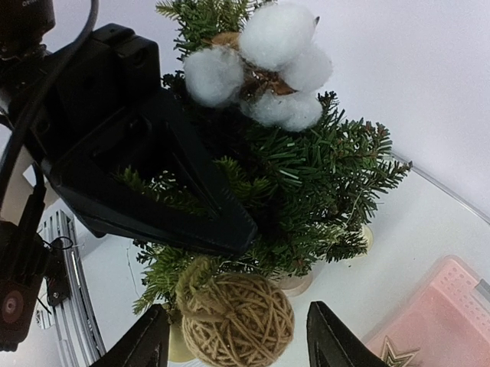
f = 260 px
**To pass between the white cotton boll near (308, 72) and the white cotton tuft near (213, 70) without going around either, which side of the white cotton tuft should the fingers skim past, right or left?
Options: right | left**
right

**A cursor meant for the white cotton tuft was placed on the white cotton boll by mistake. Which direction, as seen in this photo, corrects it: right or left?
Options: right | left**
left

